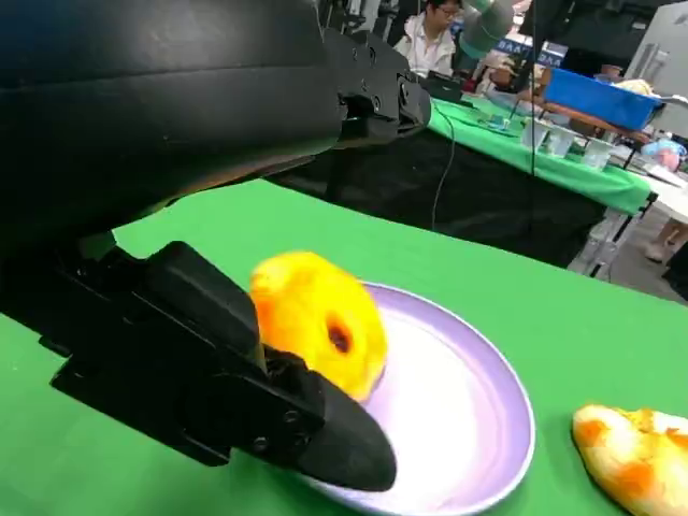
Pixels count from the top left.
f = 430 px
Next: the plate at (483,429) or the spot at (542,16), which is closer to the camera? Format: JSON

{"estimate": "plate at (483,429)"}

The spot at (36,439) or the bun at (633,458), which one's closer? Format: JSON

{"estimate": "spot at (36,439)"}

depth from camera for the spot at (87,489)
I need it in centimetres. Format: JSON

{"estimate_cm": 18.7}

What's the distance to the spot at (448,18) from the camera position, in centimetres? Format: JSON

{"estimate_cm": 269.8}

